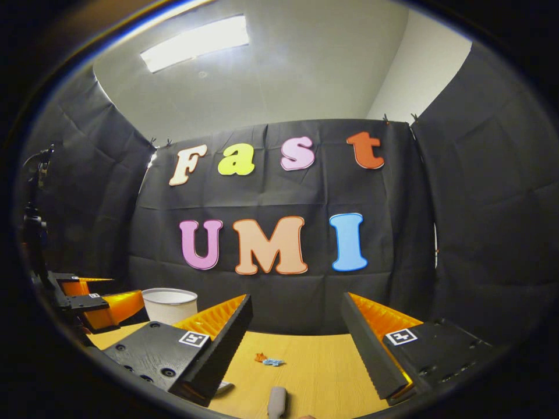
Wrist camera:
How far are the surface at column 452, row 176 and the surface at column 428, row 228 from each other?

35.6 centimeters

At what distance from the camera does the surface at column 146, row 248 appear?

103.1 centimeters

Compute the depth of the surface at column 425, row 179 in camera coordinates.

87.4 centimeters

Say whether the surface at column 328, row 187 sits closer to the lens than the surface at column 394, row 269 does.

no

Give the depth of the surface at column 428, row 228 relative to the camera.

74.2 centimeters

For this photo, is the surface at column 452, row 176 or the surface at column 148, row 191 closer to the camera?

the surface at column 452, row 176

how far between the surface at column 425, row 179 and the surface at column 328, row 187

64.3 centimeters

